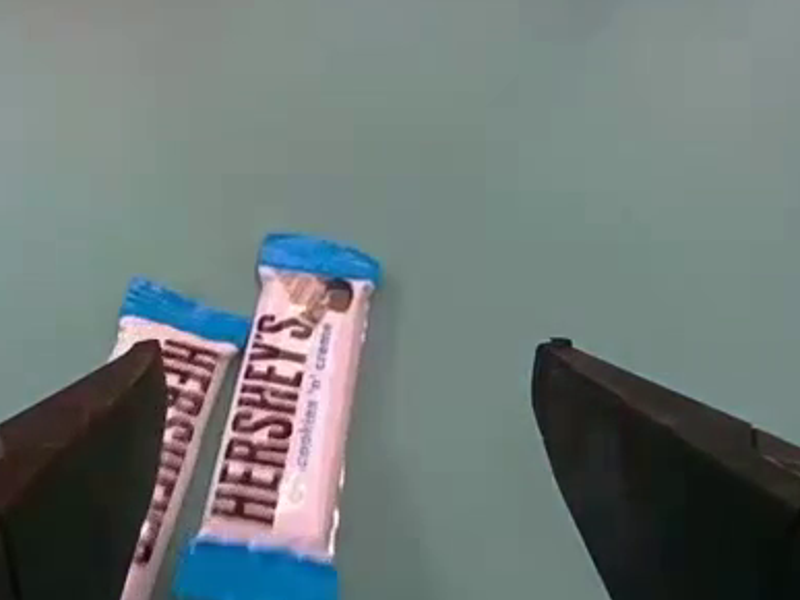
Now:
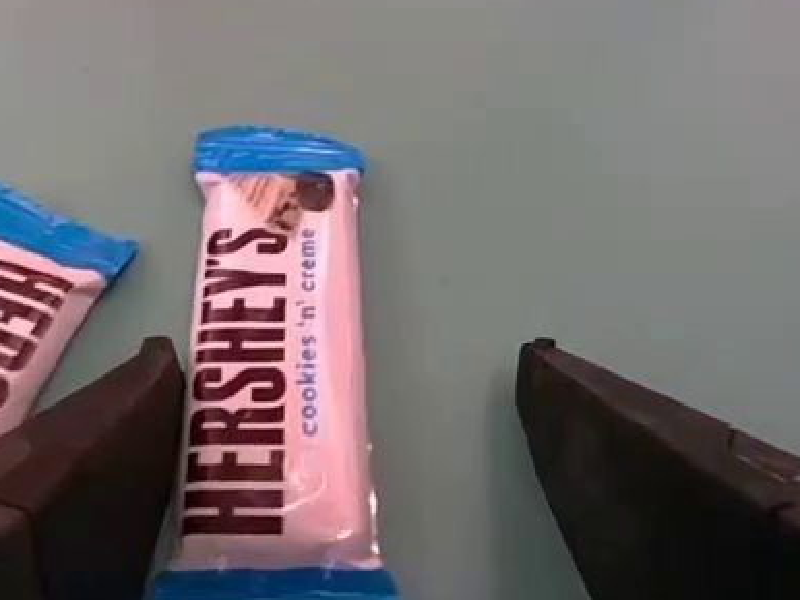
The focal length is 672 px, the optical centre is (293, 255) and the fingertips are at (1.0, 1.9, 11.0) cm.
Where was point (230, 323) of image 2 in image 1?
[263, 382]
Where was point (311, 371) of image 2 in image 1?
[310, 424]
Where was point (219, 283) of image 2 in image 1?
[261, 353]
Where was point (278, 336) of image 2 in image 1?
[293, 396]
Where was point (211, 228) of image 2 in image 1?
[262, 312]
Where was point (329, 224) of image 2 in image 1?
[343, 322]
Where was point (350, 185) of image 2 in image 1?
[364, 294]
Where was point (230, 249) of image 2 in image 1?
[272, 330]
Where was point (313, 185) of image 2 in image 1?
[338, 290]
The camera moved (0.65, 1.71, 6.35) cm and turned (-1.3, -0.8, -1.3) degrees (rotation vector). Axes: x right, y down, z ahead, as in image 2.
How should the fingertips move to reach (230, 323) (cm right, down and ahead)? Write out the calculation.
Same point in image 1: (263, 382)
Lens distortion: small
Corrected for the turn = (263, 382) rotated by (1.3, 0.8, 1.3) degrees = (270, 366)
Shift in y = 366 - 323 = 43 px
Pixels from centre = 366 - 255 = 111 px
Depth = (focal length * move down - pixels from centre * move ahead) / shift = (672 * 1.71 - 111 * 6.35) / 43 = (1149.12 - 704.85) / 43 = 444.27 / 43 = 10.3 cm
Right of the camera = (x - centre x) * depth / focal length = (230 - 293) * 10.3 / 672 = -1.0 cm
Down from the camera = (y - centre y) * depth / focal length = (323 - 255) * 10.3 / 672 = 1.0 cm
From the fingertips = (right, down, depth) - fingertips = (-1.0, 1.0, 10.3) - (1.0, 1.9, 11.0) = (-2.0, -0.9, -0.7) cm
Would closing now pinch that exact spot? maybe
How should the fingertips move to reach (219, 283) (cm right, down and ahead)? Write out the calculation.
Same point in image 1: (261, 353)
Lens distortion: small
Corrected for the turn = (261, 353) rotated by (1.3, 0.8, 1.3) degrees = (268, 337)
Shift in y = 337 - 283 = 54 px
Pixels from centre = 337 - 255 = 82 px
Depth = (focal length * move down - pixels from centre * move ahead) / shift = (672 * 1.71 - 82 * 6.35) / 54 = (1149.12 - 520.7) / 54 = 628.42 / 54 = 11.6 cm
Right of the camera = (x - centre x) * depth / focal length = (219 - 293) * 11.6 / 672 = -1.3 cm
Down from the camera = (y - centre y) * depth / focal length = (283 - 255) * 11.6 / 672 = 0.5 cm
From the fingertips = (right, down, depth) - fingertips = (-1.3, 0.5, 11.6) - (1.0, 1.9, 11.0) = (-2.3, -1.4, 0.6) cm
Would closing now pinch that exact spot? maybe
